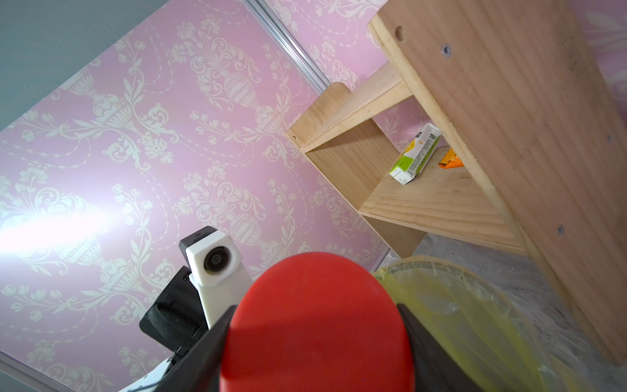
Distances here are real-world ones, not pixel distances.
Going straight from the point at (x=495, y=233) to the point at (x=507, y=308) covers 13.5 cm.
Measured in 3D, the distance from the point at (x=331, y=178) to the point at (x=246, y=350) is 50.7 cm.
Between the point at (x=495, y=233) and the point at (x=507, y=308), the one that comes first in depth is the point at (x=507, y=308).
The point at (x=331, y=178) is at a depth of 56.8 cm.
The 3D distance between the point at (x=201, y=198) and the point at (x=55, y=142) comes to 34.1 cm.
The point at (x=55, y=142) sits 52.7 cm from the camera.
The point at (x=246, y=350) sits 7.3 cm from the camera.
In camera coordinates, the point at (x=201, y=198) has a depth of 63.3 cm.
